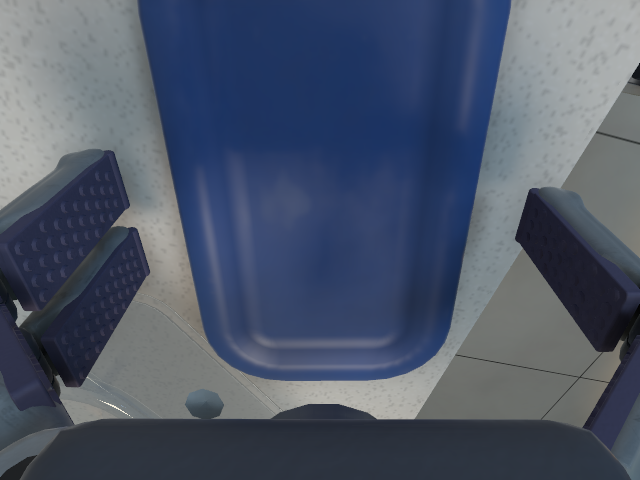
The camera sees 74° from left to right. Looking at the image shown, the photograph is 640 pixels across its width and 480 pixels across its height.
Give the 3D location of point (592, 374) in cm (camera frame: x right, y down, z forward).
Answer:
(103.3, 51.0, 160.7)

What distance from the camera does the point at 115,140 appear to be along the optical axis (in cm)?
14.9

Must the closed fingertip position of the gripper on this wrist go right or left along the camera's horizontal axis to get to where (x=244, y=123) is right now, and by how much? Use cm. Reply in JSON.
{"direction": "left", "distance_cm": 2.5}

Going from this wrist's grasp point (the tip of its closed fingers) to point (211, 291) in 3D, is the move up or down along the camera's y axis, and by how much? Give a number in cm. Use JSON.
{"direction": "down", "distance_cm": 2.7}

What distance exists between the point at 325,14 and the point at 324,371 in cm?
13.1

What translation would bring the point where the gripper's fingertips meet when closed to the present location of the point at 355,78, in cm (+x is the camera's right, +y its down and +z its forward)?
(0.8, -3.8, -1.1)

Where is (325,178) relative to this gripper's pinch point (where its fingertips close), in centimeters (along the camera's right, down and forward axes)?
(0.0, -1.2, 0.5)

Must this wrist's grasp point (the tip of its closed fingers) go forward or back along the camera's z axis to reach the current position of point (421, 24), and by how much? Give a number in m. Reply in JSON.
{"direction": "back", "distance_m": 0.018}

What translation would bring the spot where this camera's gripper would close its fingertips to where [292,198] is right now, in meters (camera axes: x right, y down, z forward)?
(-0.011, -0.006, 0.008)

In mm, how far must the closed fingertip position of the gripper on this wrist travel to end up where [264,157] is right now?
27

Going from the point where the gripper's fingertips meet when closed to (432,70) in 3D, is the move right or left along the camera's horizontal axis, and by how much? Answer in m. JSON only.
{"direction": "right", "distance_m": 0.030}

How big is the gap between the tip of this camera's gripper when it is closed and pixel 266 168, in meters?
0.024

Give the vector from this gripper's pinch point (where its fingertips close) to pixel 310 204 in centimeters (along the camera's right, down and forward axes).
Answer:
(-0.5, -0.4, 0.9)

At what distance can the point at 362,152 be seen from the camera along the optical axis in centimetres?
13.3

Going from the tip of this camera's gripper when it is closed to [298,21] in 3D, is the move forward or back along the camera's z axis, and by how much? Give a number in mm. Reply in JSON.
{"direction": "back", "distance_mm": 18}

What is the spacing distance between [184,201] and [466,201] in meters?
0.091

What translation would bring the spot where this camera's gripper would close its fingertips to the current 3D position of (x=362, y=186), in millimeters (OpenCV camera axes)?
(12, -9, 6)

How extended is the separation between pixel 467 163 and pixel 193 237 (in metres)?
0.092

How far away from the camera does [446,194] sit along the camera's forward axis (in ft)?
0.444

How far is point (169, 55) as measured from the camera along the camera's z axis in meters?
0.115
